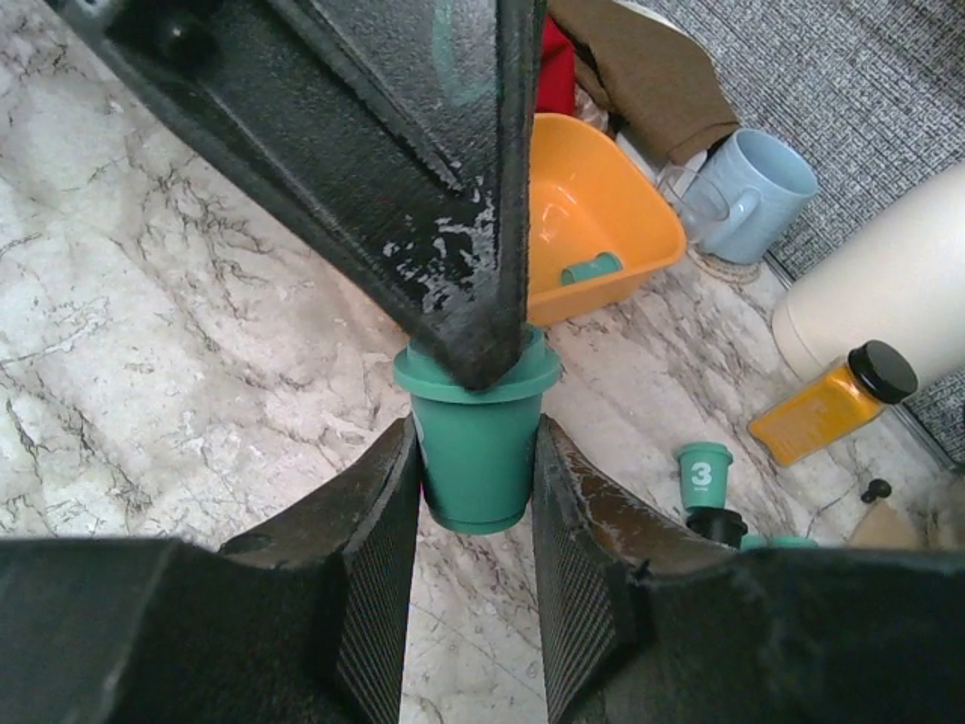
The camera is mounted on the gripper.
Question: How long is the yellow bottle in actual size, in centimetres?
Answer: 10.8

Question: Could you tell me how far apart the blue mug at (762, 177) and the yellow bottle at (869, 380) really are, in centimetres?
Answer: 20.9

Question: What distance separates the blue mug at (762, 177) from the camera, in centimetres?
Answer: 49.7

Question: Grasp planning: width of the yellow bottle, in centimetres?
Answer: 4.2

